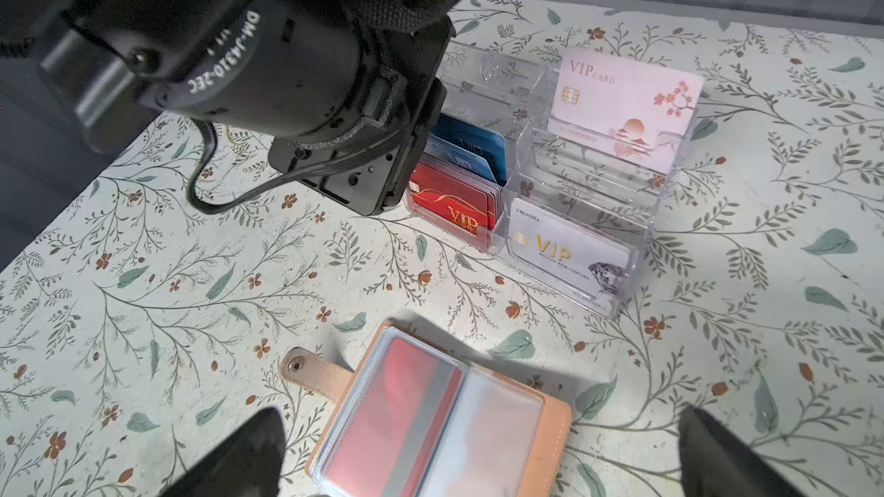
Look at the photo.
On the screen, to get to the white VIP card at [577, 255], which vertical direction does the blue credit card at [482, 141] need to take? down
Using the wrist camera's axes, express the position of the white VIP card at [577, 255] relative to the pink VIP card at [624, 99] as left/right, up/down and forward/back distances. Measure in cm. left: 2.5, then down: 9.4, then forward: 2.0
What displacement of the red credit card at [446, 193], in camera-frame left/right, up/down and forward/back, would make it coincide with the pink VIP card at [624, 99]? Measure in cm. right: 11.8, then up: 5.4, then back: 6.7
In the frame, is the blue credit card at [482, 141] to the right or to the left of the pink VIP card at [624, 99]? left
